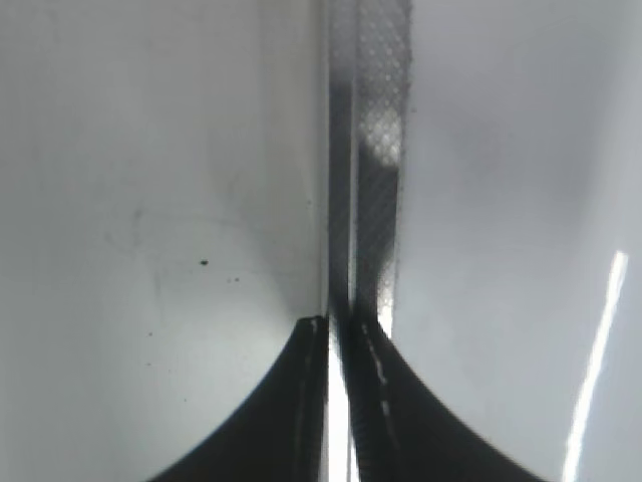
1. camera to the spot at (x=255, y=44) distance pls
Approx. 4.1 inches.
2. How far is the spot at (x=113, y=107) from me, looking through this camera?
Approx. 4.0 inches.
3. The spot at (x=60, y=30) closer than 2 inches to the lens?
Nope.
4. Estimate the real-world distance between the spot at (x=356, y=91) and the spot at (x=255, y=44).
Approx. 0.9 inches.
